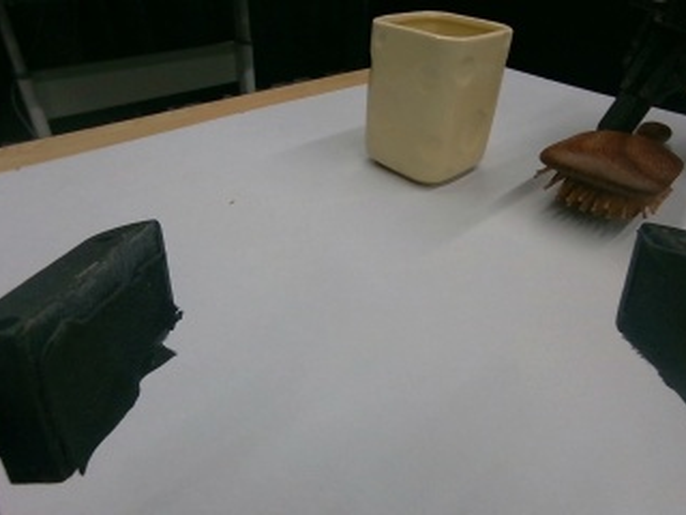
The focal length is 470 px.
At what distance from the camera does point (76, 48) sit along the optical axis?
173.0cm

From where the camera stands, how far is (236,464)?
18.0cm

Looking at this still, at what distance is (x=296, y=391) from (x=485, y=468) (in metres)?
0.09

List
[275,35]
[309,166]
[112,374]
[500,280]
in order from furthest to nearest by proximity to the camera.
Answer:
[275,35] → [309,166] → [500,280] → [112,374]

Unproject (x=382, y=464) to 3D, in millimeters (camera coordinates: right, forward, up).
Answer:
(16, 181, -81)

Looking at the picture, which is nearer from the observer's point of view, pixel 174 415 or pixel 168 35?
pixel 174 415

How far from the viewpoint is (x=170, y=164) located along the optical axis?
0.38 m

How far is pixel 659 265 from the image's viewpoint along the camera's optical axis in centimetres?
7.4

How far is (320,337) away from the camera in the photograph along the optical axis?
0.768ft

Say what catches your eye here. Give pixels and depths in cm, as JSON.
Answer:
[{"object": "cup", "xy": [434, 91], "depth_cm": 31.4}]

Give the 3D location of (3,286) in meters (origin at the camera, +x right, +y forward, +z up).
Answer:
(-0.182, 0.256, -0.016)

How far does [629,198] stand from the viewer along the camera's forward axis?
319 millimetres

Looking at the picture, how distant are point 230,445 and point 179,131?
333 millimetres

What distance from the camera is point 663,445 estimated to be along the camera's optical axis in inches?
7.52

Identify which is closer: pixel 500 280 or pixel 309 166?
pixel 500 280

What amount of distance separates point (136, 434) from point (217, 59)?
1799mm

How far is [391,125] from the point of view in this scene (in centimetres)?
35.1

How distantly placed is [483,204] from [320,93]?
1.039ft
